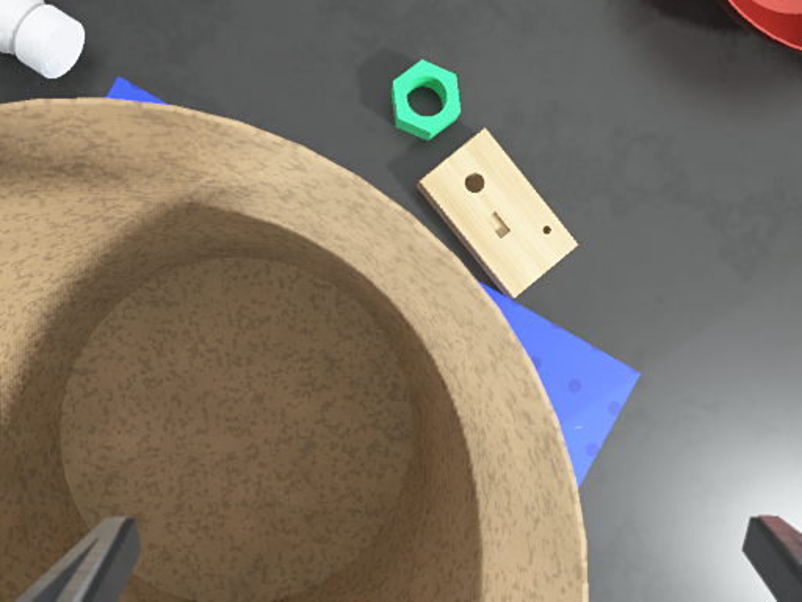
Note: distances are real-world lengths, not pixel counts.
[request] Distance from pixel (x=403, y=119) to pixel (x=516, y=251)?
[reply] 8.8 centimetres
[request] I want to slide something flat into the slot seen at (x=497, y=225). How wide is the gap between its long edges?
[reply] 0.7 centimetres
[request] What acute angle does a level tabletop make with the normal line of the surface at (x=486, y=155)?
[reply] 90 degrees
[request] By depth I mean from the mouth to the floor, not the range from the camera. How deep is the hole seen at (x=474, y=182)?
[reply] 1.4 centimetres
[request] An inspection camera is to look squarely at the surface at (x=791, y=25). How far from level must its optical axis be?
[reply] 57 degrees
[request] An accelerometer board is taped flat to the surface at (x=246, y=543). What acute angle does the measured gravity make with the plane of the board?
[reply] 90 degrees
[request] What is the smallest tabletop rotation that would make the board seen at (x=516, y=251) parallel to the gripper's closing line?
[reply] 50 degrees
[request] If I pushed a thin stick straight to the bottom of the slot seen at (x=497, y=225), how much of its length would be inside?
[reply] 0.4 centimetres
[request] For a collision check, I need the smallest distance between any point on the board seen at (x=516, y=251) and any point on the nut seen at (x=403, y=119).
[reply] 1.4 centimetres
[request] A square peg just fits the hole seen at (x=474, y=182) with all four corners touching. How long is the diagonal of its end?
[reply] 1.0 centimetres
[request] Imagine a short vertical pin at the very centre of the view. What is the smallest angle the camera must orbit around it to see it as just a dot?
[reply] 4 degrees
